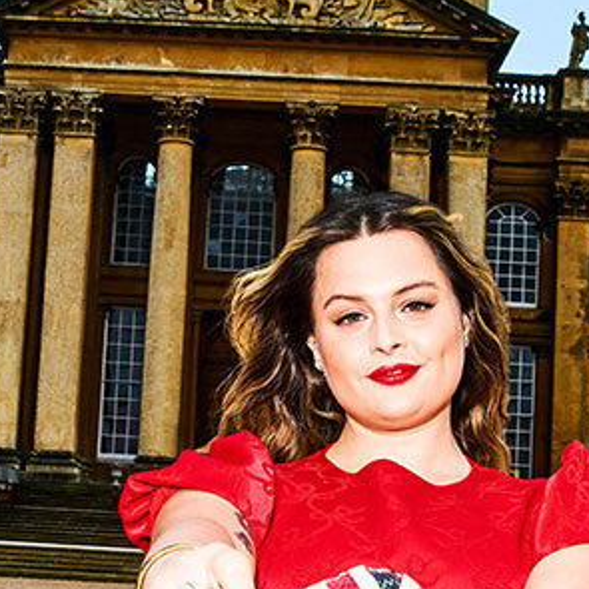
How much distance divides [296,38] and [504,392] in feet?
79.7

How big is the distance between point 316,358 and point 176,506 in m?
0.55

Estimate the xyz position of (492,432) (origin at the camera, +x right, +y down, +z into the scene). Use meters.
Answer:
(0.38, 0.26, 2.33)

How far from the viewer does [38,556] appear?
59.2 ft

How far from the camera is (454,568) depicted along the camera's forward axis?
6.20 feet

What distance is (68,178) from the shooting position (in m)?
25.1

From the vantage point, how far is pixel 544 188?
30.6 meters

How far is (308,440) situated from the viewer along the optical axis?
92.6 inches

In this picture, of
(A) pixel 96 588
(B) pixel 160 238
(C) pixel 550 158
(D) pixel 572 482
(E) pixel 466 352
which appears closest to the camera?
(D) pixel 572 482

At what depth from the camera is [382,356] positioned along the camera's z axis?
2.06 metres

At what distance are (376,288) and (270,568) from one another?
51 centimetres

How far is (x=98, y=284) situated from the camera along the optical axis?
2829 cm

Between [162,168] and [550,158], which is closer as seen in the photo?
[162,168]

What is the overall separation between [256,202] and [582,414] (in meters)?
9.22

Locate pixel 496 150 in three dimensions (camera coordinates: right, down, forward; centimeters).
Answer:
(496, -354, 3060)

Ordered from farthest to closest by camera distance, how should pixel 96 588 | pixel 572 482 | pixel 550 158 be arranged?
1. pixel 550 158
2. pixel 96 588
3. pixel 572 482

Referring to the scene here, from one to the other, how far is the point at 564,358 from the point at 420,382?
91.7 feet

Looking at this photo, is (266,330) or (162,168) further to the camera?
(162,168)

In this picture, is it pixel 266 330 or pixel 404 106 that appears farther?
pixel 404 106

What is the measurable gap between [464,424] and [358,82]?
24.2 meters

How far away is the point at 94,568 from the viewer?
17.9 metres

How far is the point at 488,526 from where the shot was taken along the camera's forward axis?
6.36 feet

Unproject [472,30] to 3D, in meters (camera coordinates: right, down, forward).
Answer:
(3.71, -5.51, 26.03)
